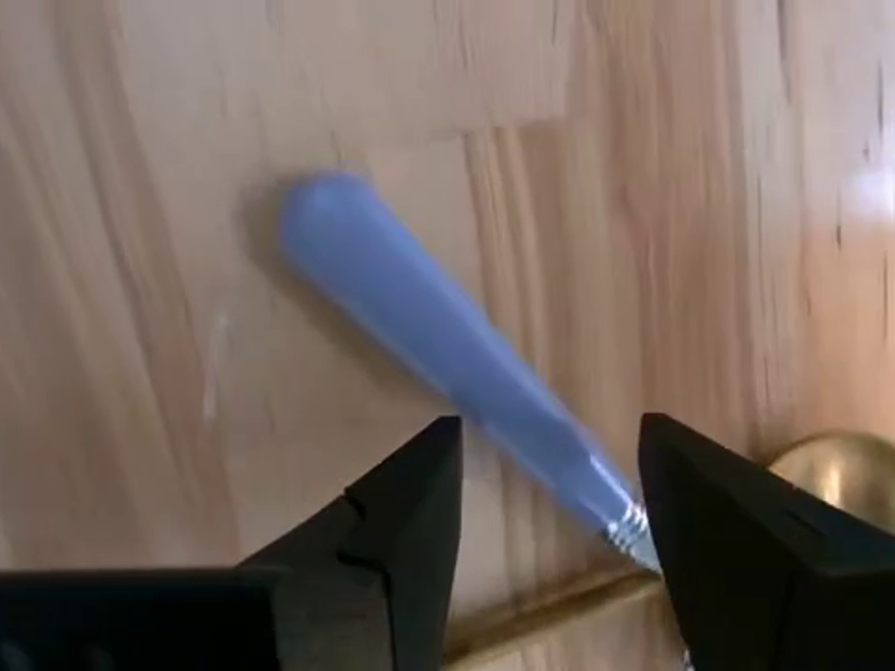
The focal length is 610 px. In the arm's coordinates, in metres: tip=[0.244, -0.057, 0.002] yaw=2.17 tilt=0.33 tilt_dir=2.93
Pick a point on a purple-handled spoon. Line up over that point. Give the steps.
Purple-handled spoon: pixel (421, 328)
Spot straight below the gripper: (533, 419)
Gap right in the picture ≈ -0.022 m
Gap up in the picture ≈ 0.020 m
Picture right, in the arm's axes = (cos(yaw), sin(yaw)) = (cos(2.17), sin(2.17)) = (-0.564, 0.826)
Picture up, in the arm's axes = (-sin(yaw), cos(yaw)) = (-0.826, -0.564)
Move = gap right × picture right + gap up × picture up = -0.022 × (-0.564, 0.826) + 0.020 × (-0.826, -0.564) = (-0.004, -0.029) m
Target = tip + move = (0.244, -0.057) + (-0.004, -0.029) = (0.240, -0.086) m
Length of the move = √((-0.004)² + (-0.029)²) = 0.029 m
Lined up already (within 0.02 m)? 0.029 ≥ 0.02, so no
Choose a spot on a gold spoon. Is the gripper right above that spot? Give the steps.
Gold spoon: pixel (851, 475)
Spot straight below the gripper: (533, 419)
Gap right in the picture ≈ 0.084 m
Gap up in the picture ≈ -0.020 m
Picture right, in the arm's axes = (cos(yaw), sin(yaw)) = (cos(2.17), sin(2.17)) = (-0.564, 0.826)
Picture up, in the arm's axes = (-sin(yaw), cos(yaw)) = (-0.826, -0.564)
Move = gap right × picture right + gap up × picture up = 0.084 × (-0.564, 0.826) + (-0.020) × (-0.826, -0.564) = (-0.031, 0.081) m
Target = tip + move = (0.244, -0.057) + (-0.031, 0.081) = (0.213, 0.024) m
Length of the move = √((-0.031)² + 0.081²) = 0.087 m
Lined up (within 0.02 m)? 0.087 ≥ 0.02, so no
